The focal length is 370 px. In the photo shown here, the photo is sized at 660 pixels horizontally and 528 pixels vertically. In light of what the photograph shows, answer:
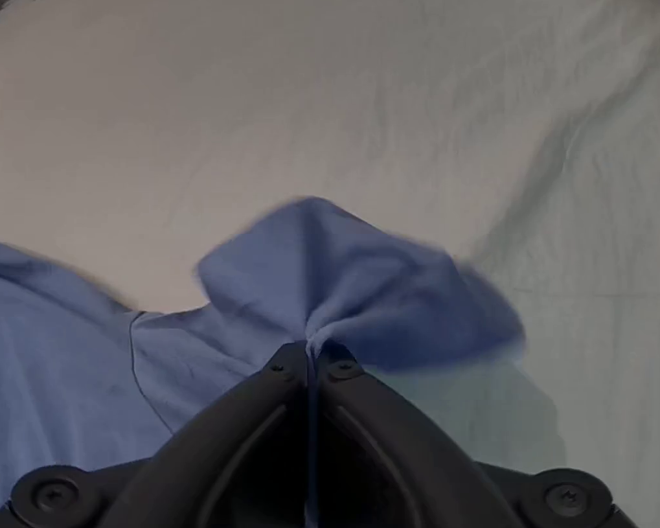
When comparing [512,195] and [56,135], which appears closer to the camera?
[512,195]

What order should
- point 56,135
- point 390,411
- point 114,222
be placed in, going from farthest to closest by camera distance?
point 56,135, point 114,222, point 390,411

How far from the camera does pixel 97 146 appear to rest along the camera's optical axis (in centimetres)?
29.5

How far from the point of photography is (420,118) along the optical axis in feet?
0.867

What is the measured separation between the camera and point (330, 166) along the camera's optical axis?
254 millimetres

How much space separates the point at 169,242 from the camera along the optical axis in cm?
24.3

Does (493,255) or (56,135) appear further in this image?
(56,135)

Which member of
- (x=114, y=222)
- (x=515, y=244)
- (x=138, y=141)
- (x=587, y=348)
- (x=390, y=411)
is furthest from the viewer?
(x=138, y=141)

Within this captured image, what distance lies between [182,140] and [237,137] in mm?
51

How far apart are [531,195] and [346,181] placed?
0.428 feet

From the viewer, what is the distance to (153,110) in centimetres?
30.7

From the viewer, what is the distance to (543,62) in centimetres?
28.0

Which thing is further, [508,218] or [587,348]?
[508,218]

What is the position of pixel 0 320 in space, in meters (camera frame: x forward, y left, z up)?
(0.226, 0.271, -0.063)

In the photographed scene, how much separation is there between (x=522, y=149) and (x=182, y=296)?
26.2 cm

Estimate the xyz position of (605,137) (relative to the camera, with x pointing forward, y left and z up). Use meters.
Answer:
(0.238, -0.232, 0.093)

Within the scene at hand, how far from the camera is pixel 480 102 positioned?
10.46 inches

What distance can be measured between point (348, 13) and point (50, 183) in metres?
0.367

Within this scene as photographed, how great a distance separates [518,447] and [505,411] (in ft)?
0.073

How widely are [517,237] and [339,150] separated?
0.457ft

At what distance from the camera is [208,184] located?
260 mm

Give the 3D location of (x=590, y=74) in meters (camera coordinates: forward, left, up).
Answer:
(0.268, -0.261, 0.171)

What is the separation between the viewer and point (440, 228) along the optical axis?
0.226 m
